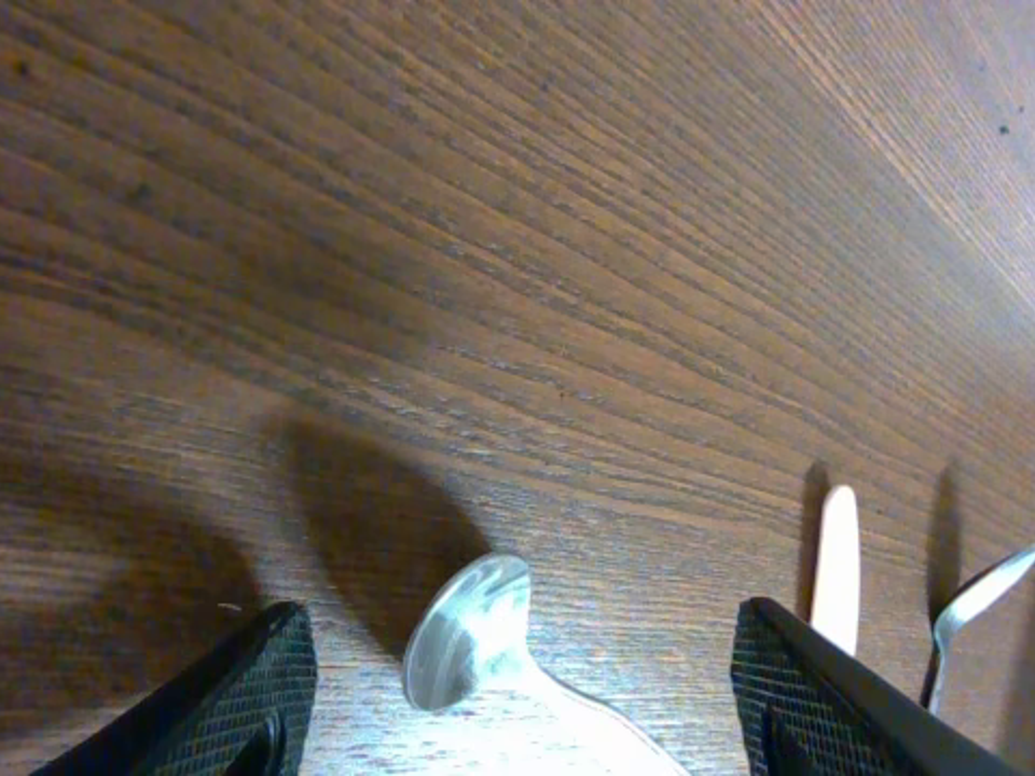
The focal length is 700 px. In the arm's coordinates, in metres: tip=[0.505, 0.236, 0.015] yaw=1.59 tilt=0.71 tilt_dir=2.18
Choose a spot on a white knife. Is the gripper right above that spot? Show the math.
White knife: at (835, 565)
Going straight down, the gripper lands at: (461, 599)
Gap right in the picture ≈ 0.118 m
Gap up in the picture ≈ -0.020 m, after correcting for the viewing angle (in raw pixels, the point is above the landing spot)
Picture right, in the arm's axes = (cos(yaw), sin(yaw)) = (cos(1.59), sin(1.59)) = (-0.019, 1.000)
Picture up, in the arm's axes = (-sin(yaw), cos(yaw)) = (-1.000, -0.019)
Move = gap right × picture right + gap up × picture up = 0.118 × (-0.019, 1.000) + (-0.020) × (-1.000, -0.019) = (0.018, 0.118) m
Target = tip + move = (0.505, 0.236) + (0.018, 0.118) = (0.523, 0.354) m
Length of the move = √(0.018² + 0.118²) = 0.119 m
Lined up (within 0.02 m)? 0.119 ≥ 0.02, so no
